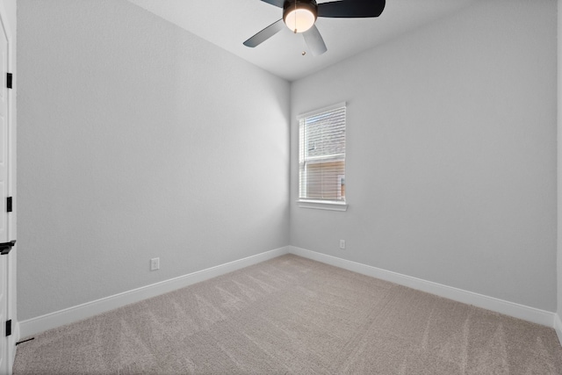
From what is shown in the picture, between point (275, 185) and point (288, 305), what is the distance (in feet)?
5.97

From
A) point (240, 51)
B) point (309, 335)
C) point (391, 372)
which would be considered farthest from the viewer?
point (240, 51)

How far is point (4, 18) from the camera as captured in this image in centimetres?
137

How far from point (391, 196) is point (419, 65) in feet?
4.69

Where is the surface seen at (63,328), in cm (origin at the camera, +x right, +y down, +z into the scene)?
(-168, 109, 187)

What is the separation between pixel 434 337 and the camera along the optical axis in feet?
5.84

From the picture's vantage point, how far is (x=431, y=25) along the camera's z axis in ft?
8.16

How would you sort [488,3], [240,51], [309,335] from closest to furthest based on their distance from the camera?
1. [309,335]
2. [488,3]
3. [240,51]

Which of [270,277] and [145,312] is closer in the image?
[145,312]

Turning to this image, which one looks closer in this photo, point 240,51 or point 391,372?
point 391,372

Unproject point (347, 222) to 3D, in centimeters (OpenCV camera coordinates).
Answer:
(87, 46, 318)

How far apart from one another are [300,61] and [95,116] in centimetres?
245

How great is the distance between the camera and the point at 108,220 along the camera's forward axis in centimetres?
216

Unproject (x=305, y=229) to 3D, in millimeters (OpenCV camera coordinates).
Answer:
(368, 643, 3691)

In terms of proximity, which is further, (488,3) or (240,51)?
(240,51)

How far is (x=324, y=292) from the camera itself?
251cm

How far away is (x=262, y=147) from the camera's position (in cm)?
349

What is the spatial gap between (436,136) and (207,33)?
270cm

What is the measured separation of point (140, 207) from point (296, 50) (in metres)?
2.53

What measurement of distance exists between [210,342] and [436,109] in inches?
115

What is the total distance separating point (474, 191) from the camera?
2250 mm

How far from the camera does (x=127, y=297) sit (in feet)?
7.40

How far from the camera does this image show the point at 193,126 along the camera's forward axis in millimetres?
2734
